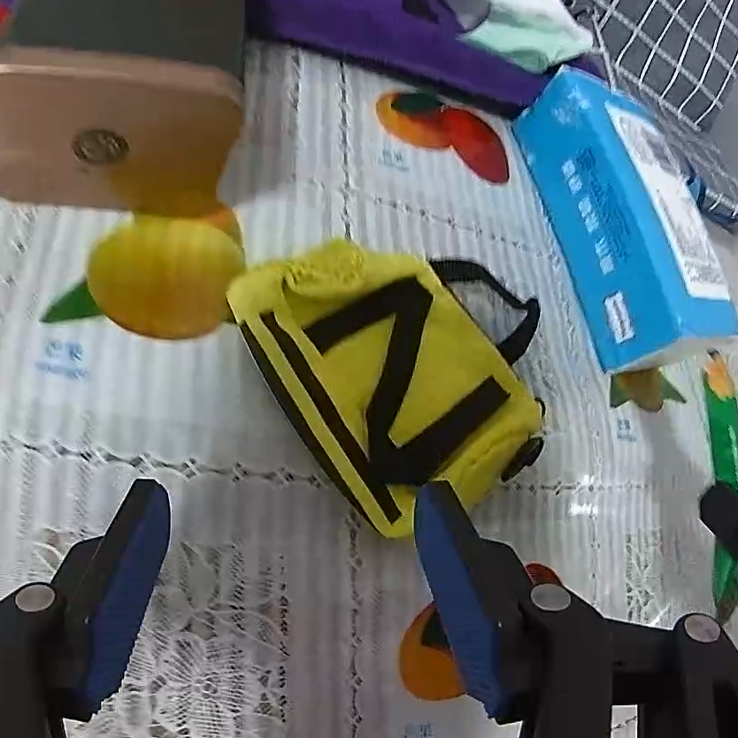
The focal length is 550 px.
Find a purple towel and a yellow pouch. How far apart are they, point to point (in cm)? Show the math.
Purple towel: at (342, 4), depth: about 21.9 cm
Yellow pouch: at (377, 364), depth: about 17.3 cm
Gap in the image plane: about 16.9 cm
Depth gap = 21.9 - 17.3 = 4.6 cm
Straight-line distance = sqrt(gap in the image plane^2 + depth gap^2) = sqrt(16.9^2 + 4.6^2) = 17.5 cm
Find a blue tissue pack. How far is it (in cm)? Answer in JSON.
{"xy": [647, 276], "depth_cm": 20.7}
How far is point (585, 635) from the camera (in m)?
0.063
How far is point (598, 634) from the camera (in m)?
0.063
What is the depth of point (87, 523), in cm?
14.3
